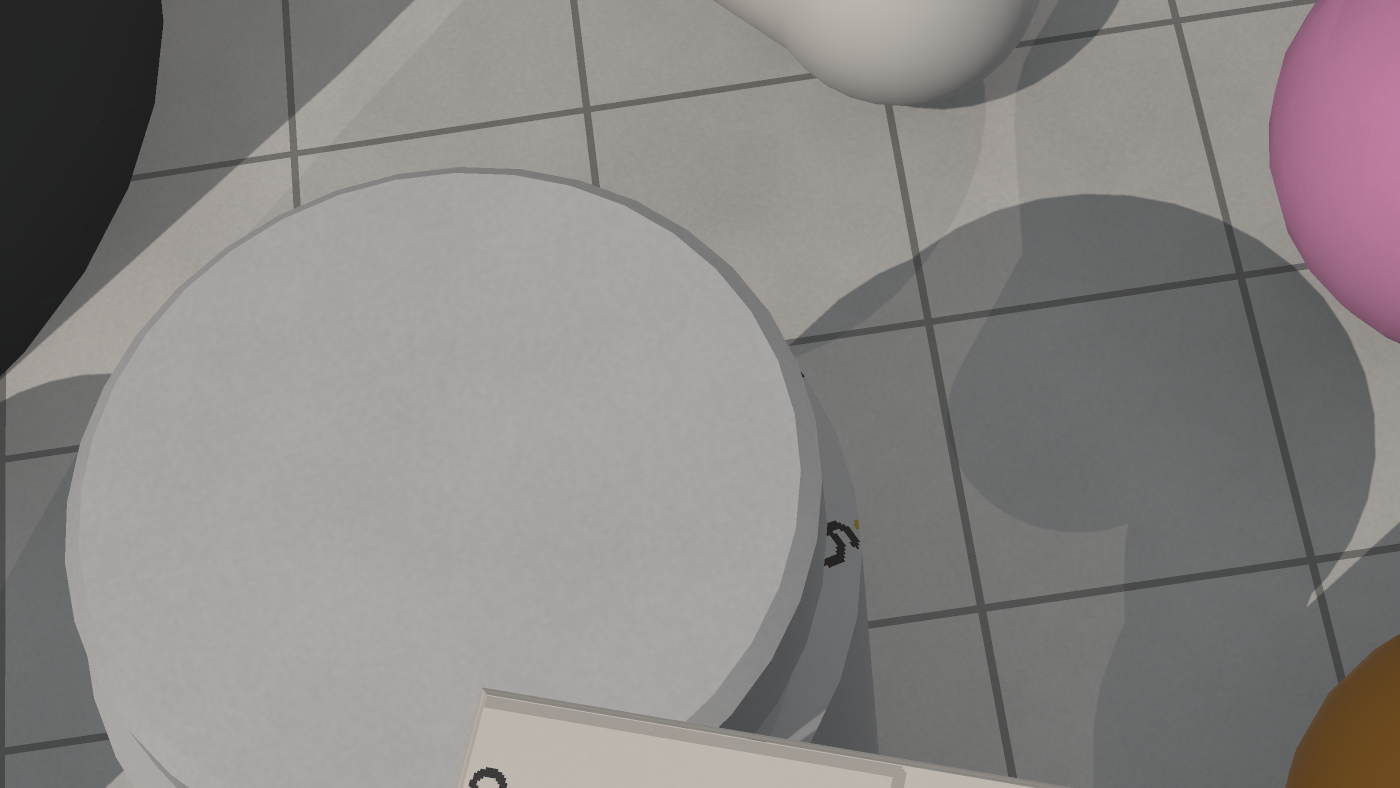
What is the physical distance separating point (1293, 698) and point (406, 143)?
17.0 centimetres

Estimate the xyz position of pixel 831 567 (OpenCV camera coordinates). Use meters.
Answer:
(0.014, 0.018, 0.278)

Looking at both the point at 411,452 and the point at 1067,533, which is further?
the point at 1067,533

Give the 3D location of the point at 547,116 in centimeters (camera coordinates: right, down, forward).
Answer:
(-2.5, -4.6, 44.9)

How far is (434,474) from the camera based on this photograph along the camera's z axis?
0.27 m

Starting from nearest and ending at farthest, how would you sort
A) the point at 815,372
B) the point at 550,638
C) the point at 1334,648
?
the point at 550,638 → the point at 1334,648 → the point at 815,372

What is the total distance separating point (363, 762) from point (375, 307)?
0.162ft

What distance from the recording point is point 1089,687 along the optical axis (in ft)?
1.29

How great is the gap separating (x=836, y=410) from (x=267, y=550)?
166 mm

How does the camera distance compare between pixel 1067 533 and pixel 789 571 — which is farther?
pixel 1067 533

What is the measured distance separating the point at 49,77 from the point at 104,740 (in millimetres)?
101

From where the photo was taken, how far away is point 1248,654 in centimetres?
39.4

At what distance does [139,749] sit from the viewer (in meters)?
0.28

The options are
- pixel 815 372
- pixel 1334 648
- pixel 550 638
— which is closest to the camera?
pixel 550 638

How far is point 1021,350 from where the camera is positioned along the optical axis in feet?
1.38

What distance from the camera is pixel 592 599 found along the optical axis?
0.854ft

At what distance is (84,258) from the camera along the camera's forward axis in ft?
1.45

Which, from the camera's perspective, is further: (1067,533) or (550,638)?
(1067,533)

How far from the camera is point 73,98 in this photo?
422mm

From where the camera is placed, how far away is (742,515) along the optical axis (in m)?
0.26

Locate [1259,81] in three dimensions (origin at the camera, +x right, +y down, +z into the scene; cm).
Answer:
(9.1, -5.1, 44.0)

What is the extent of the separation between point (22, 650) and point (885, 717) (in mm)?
132
